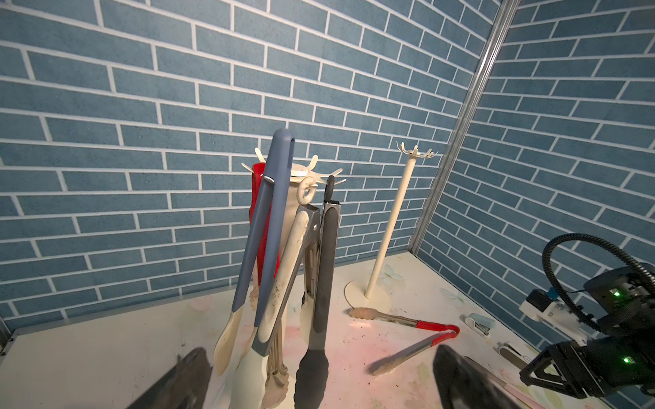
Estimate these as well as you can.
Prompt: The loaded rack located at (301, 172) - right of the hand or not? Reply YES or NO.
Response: NO

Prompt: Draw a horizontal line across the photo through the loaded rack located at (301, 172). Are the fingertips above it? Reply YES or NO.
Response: NO.

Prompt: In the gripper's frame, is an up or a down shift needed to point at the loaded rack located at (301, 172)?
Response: Move up.

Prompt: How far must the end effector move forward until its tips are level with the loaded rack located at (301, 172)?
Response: Close to 0.131 meters.

